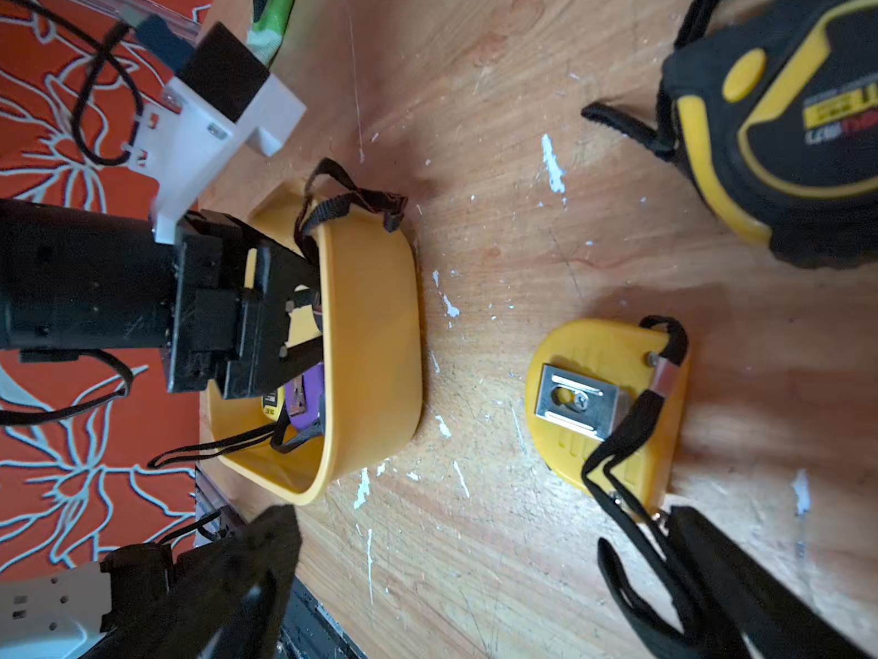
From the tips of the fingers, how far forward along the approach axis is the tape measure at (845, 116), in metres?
0.027 metres.

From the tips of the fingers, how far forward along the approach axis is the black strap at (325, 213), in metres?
0.118 metres.

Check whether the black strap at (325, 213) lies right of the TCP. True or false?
False.

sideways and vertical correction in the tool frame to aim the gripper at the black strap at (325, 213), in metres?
Left: 0.079 metres, then up: 0.048 metres.

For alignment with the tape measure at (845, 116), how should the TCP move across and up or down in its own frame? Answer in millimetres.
Right: 76 millimetres, then up: 88 millimetres.

